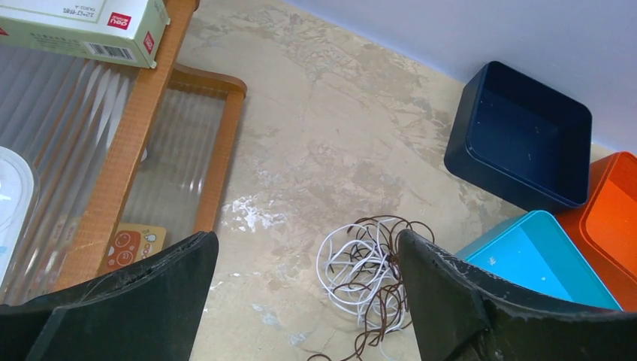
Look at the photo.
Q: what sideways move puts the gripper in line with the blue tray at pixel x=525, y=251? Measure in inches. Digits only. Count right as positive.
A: 11.4
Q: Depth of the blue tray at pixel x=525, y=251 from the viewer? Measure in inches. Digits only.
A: 17.6
